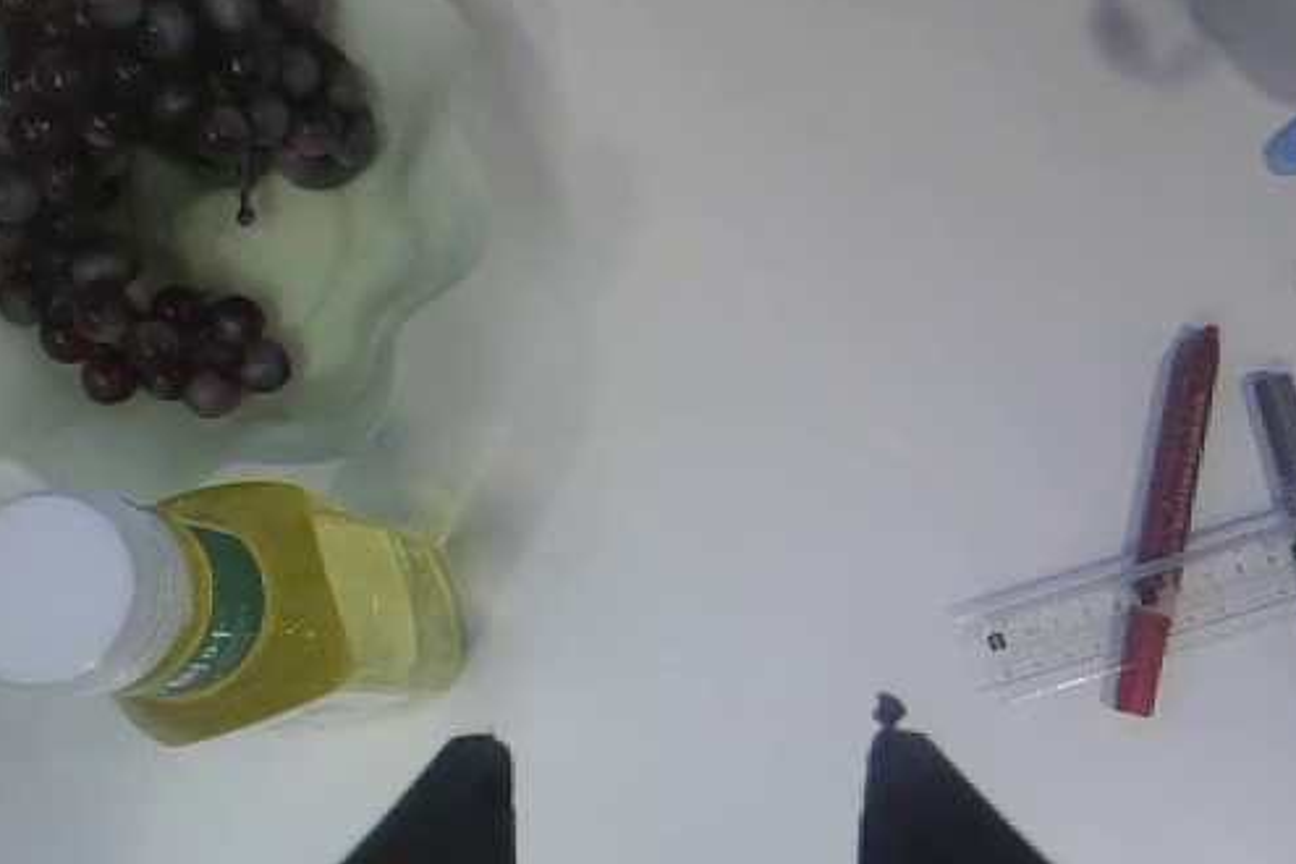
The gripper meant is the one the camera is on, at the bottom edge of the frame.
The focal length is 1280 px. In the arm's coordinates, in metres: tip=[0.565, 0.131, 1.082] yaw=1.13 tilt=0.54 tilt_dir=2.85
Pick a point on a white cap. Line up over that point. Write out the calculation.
White cap: pixel (69, 582)
Spot straight below the gripper: (755, 735)
Gap right in the image ≈ -0.128 m
Gap up in the image ≈ 0.034 m
Image right, in the arm's axes = (cos(yaw), sin(yaw)) = (cos(1.13), sin(1.13)) = (0.427, 0.904)
Image up, in the arm's axes = (-sin(yaw), cos(yaw)) = (-0.904, 0.427)
Move = gap right × image right + gap up × image up = -0.128 × (0.427, 0.904) + 0.034 × (-0.904, 0.427) = (-0.085, -0.101) m
New position = tip + move = (0.565, 0.131) + (-0.085, -0.101) = (0.480, 0.030) m
Length of the move = √((-0.085)² + (-0.101)²) = 0.132 m
Lined up before the move (within 0.02 m)? 0.132 ≥ 0.02, so no
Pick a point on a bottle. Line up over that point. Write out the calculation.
Bottle: pixel (221, 608)
Spot straight below the gripper: (755, 735)
Gap right in the image ≈ -0.113 m
Gap up in the image ≈ 0.031 m
Image right, in the arm's axes = (cos(yaw), sin(yaw)) = (cos(1.13), sin(1.13)) = (0.427, 0.904)
Image up, in the arm's axes = (-sin(yaw), cos(yaw)) = (-0.904, 0.427)
Move = gap right × image right + gap up × image up = -0.113 × (0.427, 0.904) + 0.031 × (-0.904, 0.427) = (-0.076, -0.089) m
New position = tip + move = (0.565, 0.131) + (-0.076, -0.089) = (0.489, 0.042) m
Length of the move = √((-0.076)² + (-0.089)²) = 0.117 m
Lined up before the move (within 0.02 m)? 0.117 ≥ 0.02, so no
